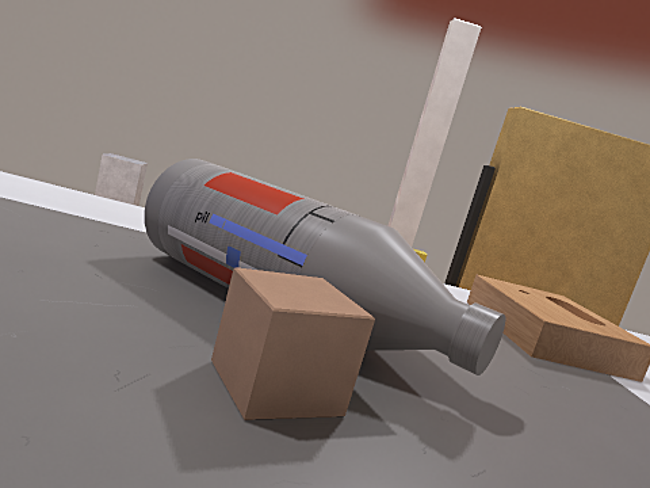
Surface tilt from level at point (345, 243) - 46°
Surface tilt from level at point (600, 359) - 90°
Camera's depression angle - 11°
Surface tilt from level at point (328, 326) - 90°
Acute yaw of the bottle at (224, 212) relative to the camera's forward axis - 57°
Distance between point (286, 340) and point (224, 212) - 5 in
